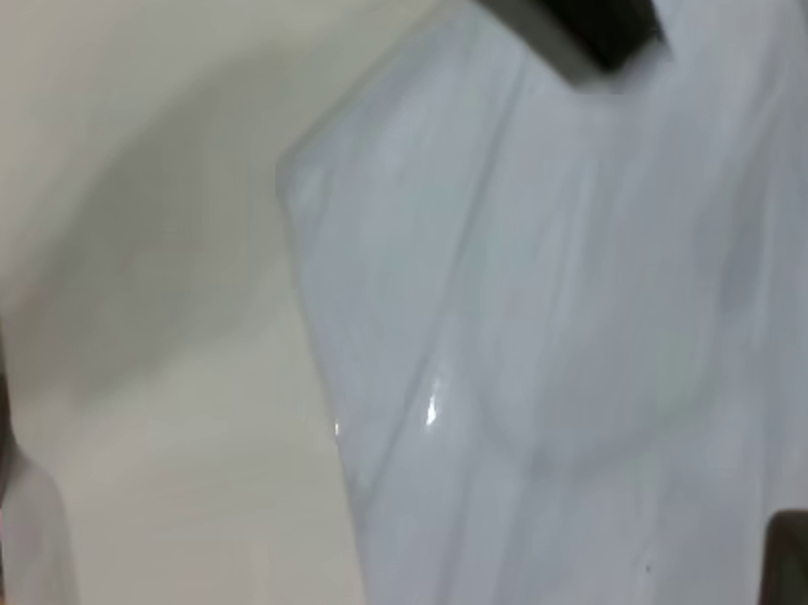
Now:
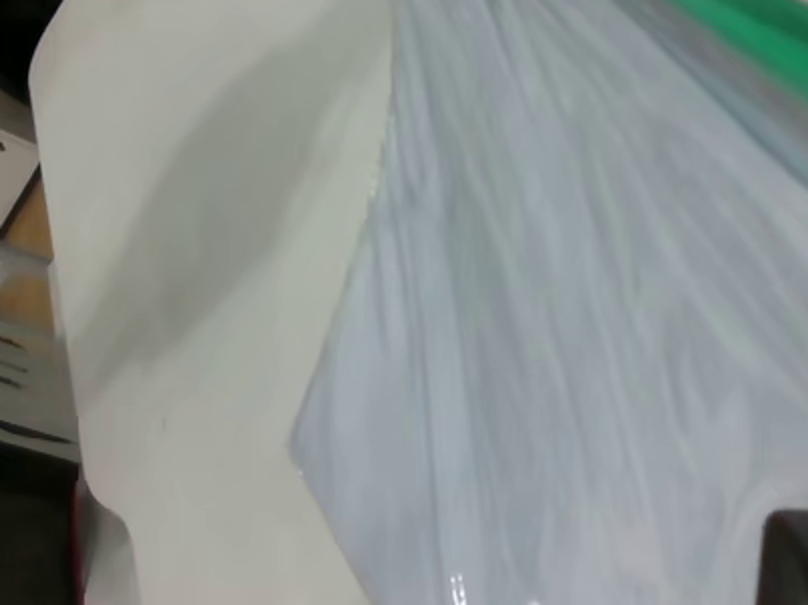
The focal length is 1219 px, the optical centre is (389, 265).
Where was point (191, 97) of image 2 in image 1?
[146, 3]
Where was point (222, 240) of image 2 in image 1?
[179, 173]
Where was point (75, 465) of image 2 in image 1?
out of view
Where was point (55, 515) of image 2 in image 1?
out of view
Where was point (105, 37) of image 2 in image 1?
out of view
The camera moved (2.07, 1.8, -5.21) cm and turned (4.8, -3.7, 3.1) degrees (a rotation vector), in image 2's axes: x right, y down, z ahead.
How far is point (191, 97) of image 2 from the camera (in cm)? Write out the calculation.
Same point in image 1: (146, 3)
Lens distortion: small
Corrected for the turn = (146, 3) rotated by (-4.8, 3.7, -3.1) degrees = (219, 121)
Parallax in x = 219 - 191 = 28 px
Pixels from centre = 219 - 389 = -170 px
Depth = (focal length × move right - pixels from centre × move ahead) / parallax = (1219 × 2.07 - (-170) × (-5.21)) / 28 = (2523.33 - 885.7) / 28 = 1637.63 / 28 = 58.5 cm
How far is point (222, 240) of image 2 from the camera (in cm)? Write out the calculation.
Same point in image 1: (179, 173)
Lens distortion: small
Corrected for the turn = (179, 173) rotated by (-4.8, 3.7, -3.1) degrees = (258, 285)
Parallax in y = 285 - 240 = 45 px
Pixels from centre = 285 - 265 = 20 px
Depth = (focal length × move down - pixels from centre × move ahead) / parallax = (1219 × 1.8 - 20 × (-5.21)) / 45 = (2194.2 - (-104.2)) / 45 = 2298.4 / 45 = 51.1 cm
